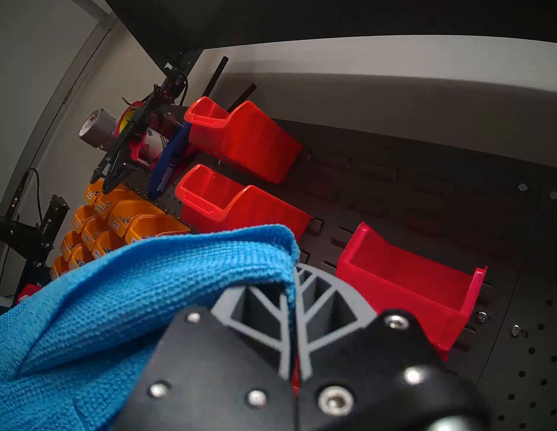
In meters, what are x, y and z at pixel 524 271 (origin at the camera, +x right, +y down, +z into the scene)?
(0.255, 0.063, 0.260)

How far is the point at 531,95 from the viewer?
0.385m

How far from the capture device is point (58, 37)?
162.0 cm

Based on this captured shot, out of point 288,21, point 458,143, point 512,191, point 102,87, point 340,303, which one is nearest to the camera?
point 340,303

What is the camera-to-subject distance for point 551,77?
0.369 metres

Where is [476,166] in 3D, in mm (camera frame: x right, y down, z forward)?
(242, -57, 315)

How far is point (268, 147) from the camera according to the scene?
405 mm

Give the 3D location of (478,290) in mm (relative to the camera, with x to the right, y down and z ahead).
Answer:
(137, 55, 181)

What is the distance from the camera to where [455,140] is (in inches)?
17.37

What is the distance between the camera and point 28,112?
1.677 m

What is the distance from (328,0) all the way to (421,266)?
42.6 centimetres

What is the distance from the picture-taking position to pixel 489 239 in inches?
11.33

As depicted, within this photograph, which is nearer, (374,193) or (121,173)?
(374,193)

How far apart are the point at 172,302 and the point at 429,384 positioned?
0.076 m

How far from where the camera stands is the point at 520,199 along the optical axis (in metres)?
0.279

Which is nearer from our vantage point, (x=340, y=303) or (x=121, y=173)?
(x=340, y=303)

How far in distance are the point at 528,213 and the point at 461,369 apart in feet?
0.598

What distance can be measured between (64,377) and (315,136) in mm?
439

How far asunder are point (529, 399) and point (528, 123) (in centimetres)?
39.9

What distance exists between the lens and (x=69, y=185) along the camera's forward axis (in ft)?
4.512

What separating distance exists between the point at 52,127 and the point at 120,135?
1.847 meters

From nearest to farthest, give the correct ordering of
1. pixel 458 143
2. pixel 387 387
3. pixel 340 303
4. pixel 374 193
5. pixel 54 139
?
pixel 387 387 → pixel 340 303 → pixel 374 193 → pixel 458 143 → pixel 54 139

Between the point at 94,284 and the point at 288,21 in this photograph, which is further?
the point at 288,21
